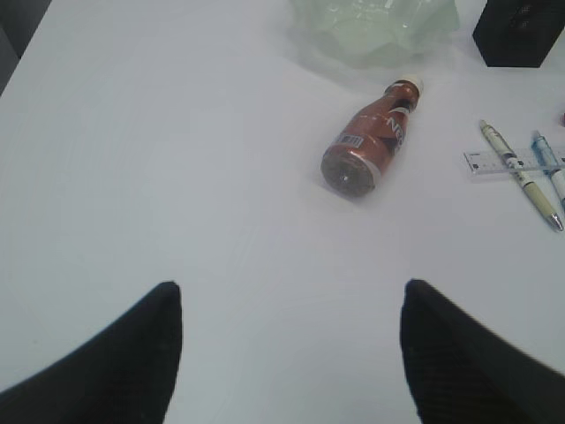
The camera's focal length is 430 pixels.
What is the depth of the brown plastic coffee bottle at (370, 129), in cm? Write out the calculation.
True size ~ 5.2 cm
Opposite edges: (353, 118), (399, 148)
Size in pixels = sqrt((399 - 353)**2 + (148 - 118)**2) = 55 px
Distance = focal length * true size / size in pixels = 430 * 5.2 / 55 = 40.7 cm
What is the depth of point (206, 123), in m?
0.479
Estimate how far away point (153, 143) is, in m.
0.456
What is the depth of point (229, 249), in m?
0.384
